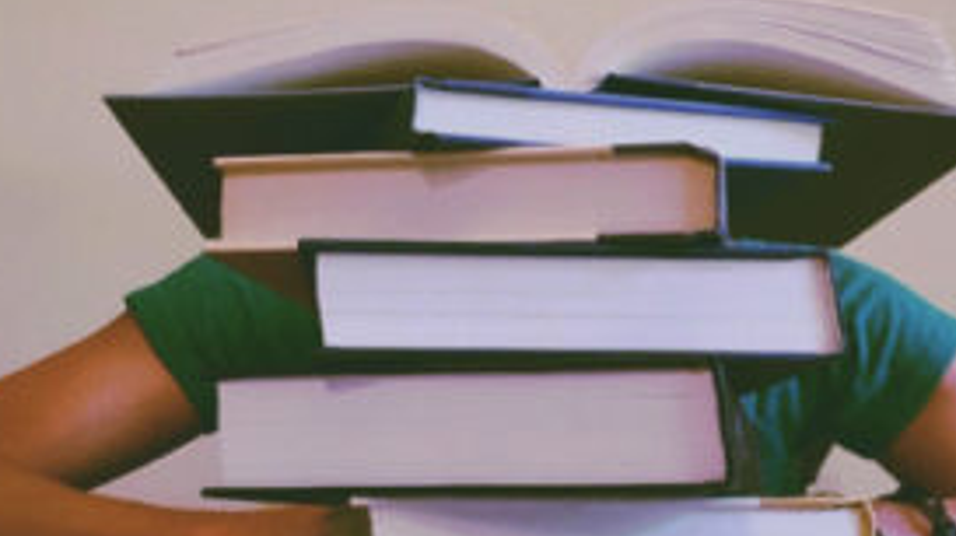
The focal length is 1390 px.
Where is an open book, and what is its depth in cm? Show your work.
Pixel: (625, 47)
Edge pixels: (169, 61), (947, 47)
Size in pixels = √((947 − 169)² + (61 − 47)²) = 778 px
Physical size ≈ 26.3 cm
Distance = focal length × physical size ÷ size in pixels = 1390 × 26.3 ÷ 778 = 47.0 cm
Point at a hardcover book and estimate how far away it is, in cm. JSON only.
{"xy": [639, 68], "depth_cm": 47.8}
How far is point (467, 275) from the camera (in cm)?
44.9
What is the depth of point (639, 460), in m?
0.45
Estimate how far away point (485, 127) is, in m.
0.46
